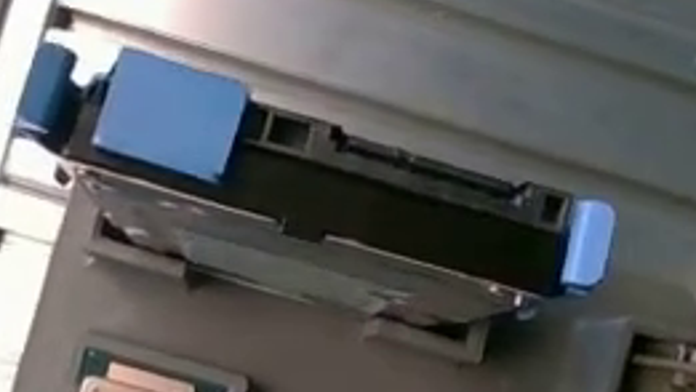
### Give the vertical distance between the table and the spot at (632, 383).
Approximately 45 millimetres.

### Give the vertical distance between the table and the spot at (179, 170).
Approximately 164 millimetres.

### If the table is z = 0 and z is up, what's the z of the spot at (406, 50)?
Approximately 0 millimetres.

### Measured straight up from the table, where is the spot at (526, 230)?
Approximately 160 millimetres.

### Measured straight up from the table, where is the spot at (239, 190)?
Approximately 159 millimetres.

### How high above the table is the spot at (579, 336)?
Approximately 15 millimetres.

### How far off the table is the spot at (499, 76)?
Approximately 0 millimetres.

